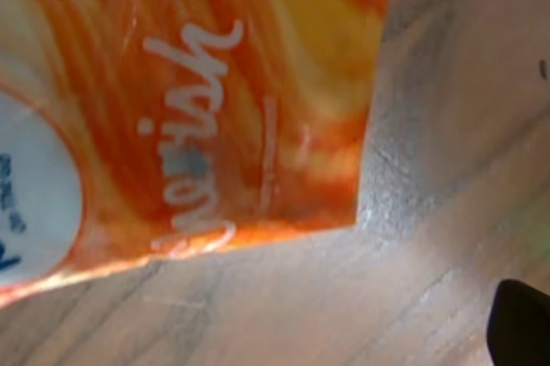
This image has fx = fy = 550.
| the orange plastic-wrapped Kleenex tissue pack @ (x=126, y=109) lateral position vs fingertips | 1 centimeter to the left |
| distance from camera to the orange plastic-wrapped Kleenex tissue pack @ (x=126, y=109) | 7 centimeters |
